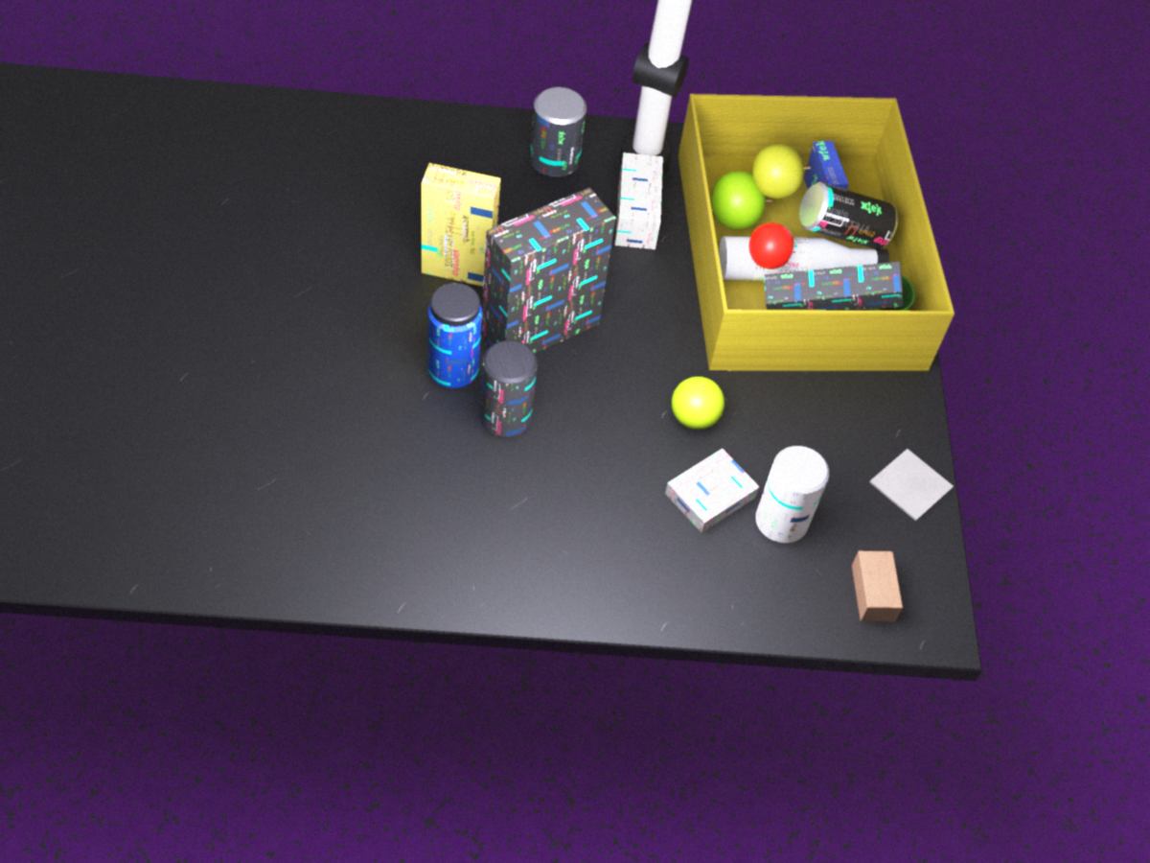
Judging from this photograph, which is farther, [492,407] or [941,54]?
[941,54]

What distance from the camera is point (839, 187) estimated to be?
2.10m

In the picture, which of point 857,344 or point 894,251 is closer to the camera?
point 857,344

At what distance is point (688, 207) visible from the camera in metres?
2.13

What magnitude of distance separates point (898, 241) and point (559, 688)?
893 millimetres

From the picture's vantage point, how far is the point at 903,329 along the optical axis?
193.4 cm

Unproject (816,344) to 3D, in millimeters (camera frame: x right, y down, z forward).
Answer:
(315, -113, 1948)

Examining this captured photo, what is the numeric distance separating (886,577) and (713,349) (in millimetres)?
383

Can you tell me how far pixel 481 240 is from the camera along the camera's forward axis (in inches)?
76.99

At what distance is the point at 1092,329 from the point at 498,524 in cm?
164.1

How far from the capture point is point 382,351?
1951 millimetres

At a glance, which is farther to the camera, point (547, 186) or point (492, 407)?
point (547, 186)

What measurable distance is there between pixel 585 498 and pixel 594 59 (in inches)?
67.53

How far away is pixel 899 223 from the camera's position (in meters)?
2.12

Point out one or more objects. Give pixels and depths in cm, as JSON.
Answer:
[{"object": "box", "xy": [877, 586], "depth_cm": 176.6}]

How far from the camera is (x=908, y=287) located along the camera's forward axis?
199.6 cm

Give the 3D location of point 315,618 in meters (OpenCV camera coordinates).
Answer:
(-0.299, 0.216, 1.719)

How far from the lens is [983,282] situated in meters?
3.02
